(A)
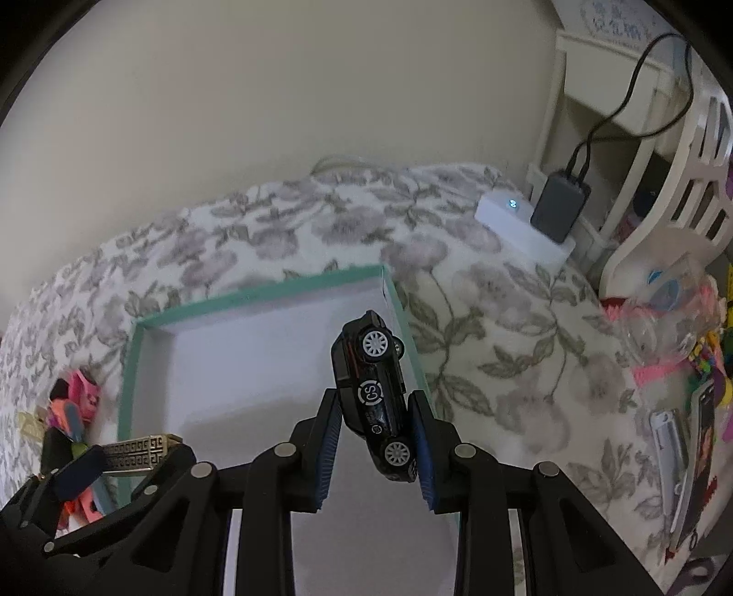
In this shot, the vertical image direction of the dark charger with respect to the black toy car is up.
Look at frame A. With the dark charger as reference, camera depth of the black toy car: closer.
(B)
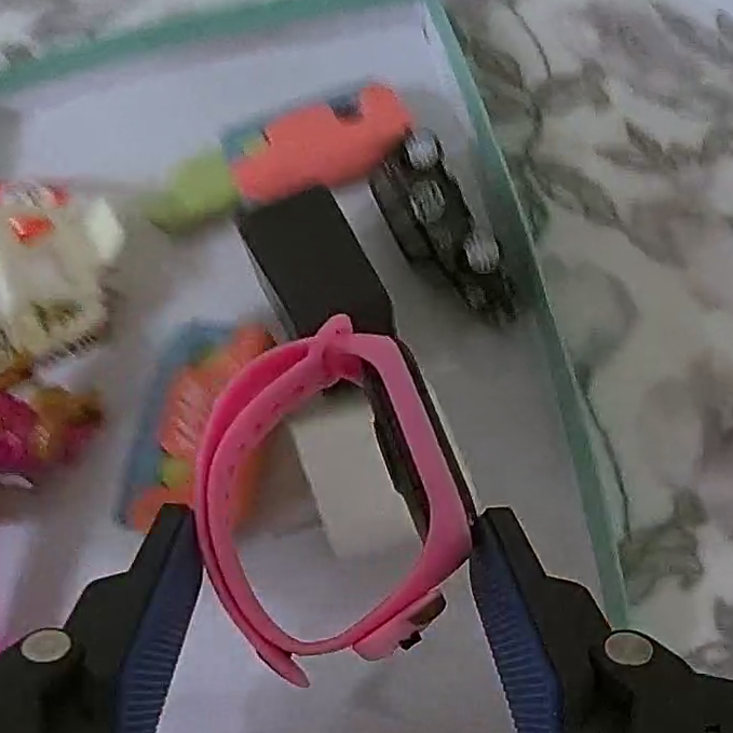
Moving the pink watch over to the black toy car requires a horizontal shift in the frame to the right.
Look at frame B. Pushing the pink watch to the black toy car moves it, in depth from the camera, farther
